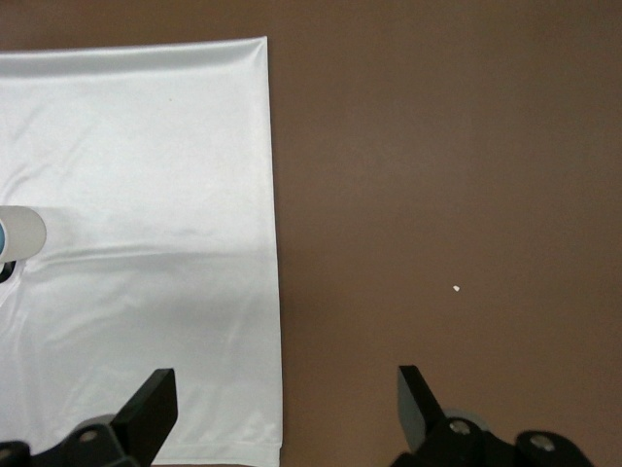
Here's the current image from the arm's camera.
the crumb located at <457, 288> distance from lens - 61.4cm
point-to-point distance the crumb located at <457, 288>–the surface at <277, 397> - 35.2cm
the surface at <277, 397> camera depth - 63.7cm
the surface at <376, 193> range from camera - 60.2cm
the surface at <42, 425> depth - 65.4cm
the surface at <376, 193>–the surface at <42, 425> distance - 70.4cm
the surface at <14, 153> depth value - 60.8cm
